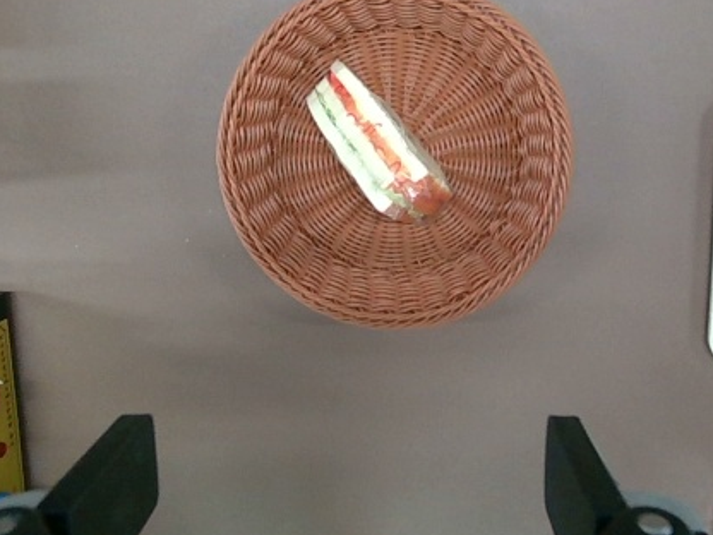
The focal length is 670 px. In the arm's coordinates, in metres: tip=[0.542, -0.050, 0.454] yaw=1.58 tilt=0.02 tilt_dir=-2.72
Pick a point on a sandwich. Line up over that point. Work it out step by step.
Sandwich: at (376, 144)
Where the gripper would land: (389, 218)
Offset right in the image: about -0.010 m
Offset up in the image: about 0.051 m
Image right, in the arm's axes = (cos(yaw), sin(yaw)) = (cos(1.58), sin(1.58)) = (-0.009, 1.000)
Image up, in the arm's axes = (-sin(yaw), cos(yaw)) = (-1.000, -0.009)
Move = offset right * image right + offset up * image up = -0.010 * (-0.009, 1.000) + 0.051 * (-1.000, -0.009) = (-0.051, -0.010) m
Goal = tip + move = (0.542, -0.050) + (-0.051, -0.010) = (0.491, -0.060) m
Distance to move = sqrt((-0.051)^2 + (-0.010)^2) = 0.052 m
Lined up already (within 0.02 m)? 0.052 >= 0.02, so no
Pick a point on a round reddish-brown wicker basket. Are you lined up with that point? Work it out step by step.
Round reddish-brown wicker basket: at (266, 206)
Where the gripper would land: (389, 218)
Offset right in the image: about -0.110 m
Offset up in the image: about -0.005 m
Image right, in the arm's axes = (cos(yaw), sin(yaw)) = (cos(1.58), sin(1.58)) = (-0.009, 1.000)
Image up, in the arm's axes = (-sin(yaw), cos(yaw)) = (-1.000, -0.009)
Move = offset right * image right + offset up * image up = -0.110 * (-0.009, 1.000) + (-0.005) * (-1.000, -0.009) = (0.006, -0.110) m
Goal = tip + move = (0.542, -0.050) + (0.006, -0.110) = (0.548, -0.160) m
Distance to move = sqrt(0.006^2 + (-0.110)^2) = 0.110 m
Lined up (within 0.02 m)? 0.110 >= 0.02, so no
